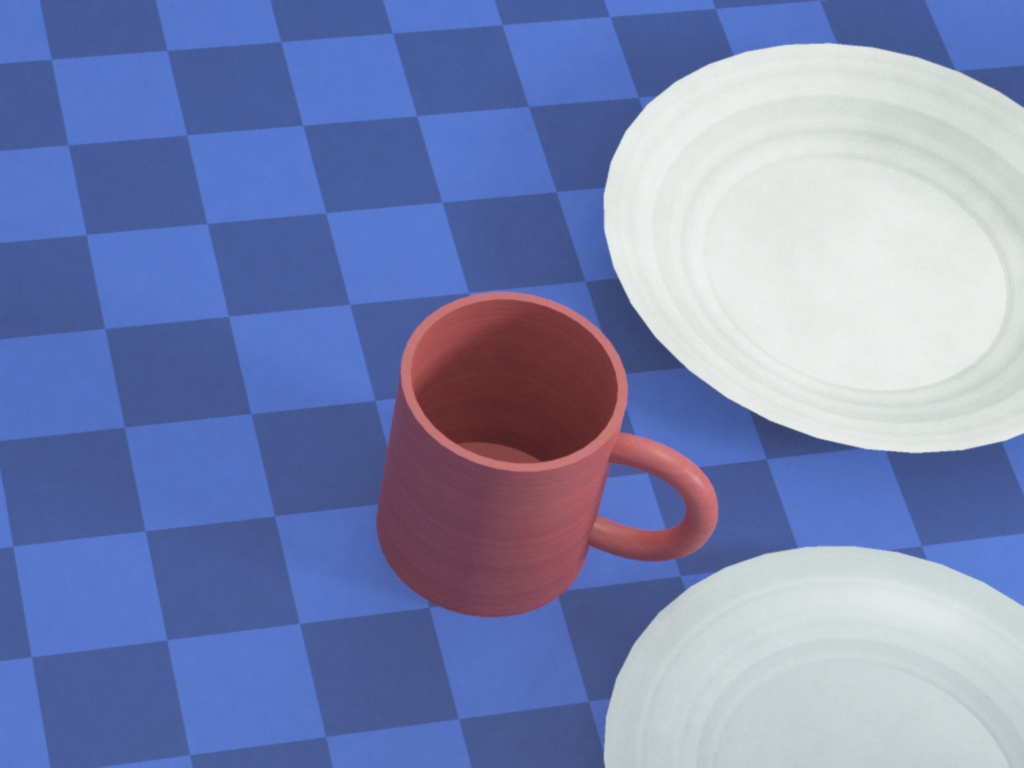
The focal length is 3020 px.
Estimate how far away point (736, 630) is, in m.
0.954
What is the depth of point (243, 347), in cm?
101.4
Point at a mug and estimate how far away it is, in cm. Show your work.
Location: (516, 411)
Opposite edges: (468, 297), (570, 584)
Size in the image = √((570 − 468)² + (584 − 297)²) = 305 px
Real size ≈ 10.0 cm
Depth = focal length × real size / size in the image = 3020 × 10.0 / 305 = 99.0 cm
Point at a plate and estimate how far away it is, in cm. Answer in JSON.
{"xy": [833, 242], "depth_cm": 107.3}
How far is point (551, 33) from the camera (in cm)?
112.6
